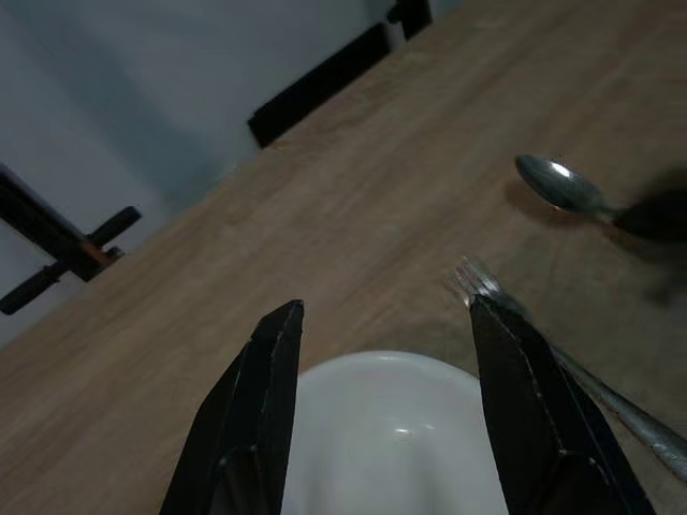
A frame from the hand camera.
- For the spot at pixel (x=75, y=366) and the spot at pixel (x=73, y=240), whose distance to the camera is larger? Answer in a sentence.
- The spot at pixel (x=73, y=240) is the farther one.
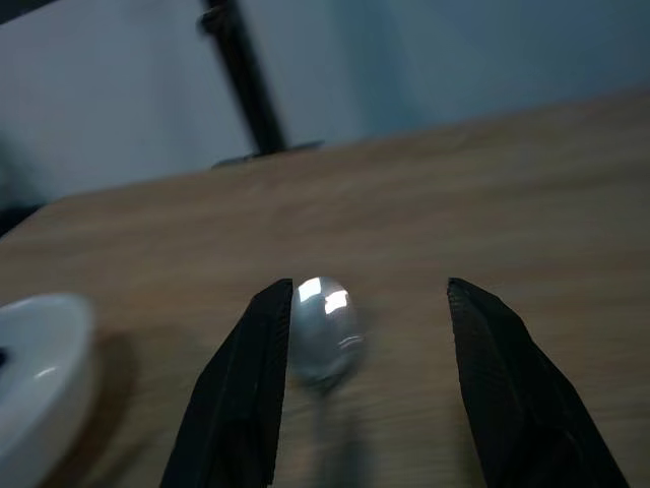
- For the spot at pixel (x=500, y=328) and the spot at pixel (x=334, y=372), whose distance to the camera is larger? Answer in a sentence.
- The spot at pixel (x=334, y=372) is the farther one.
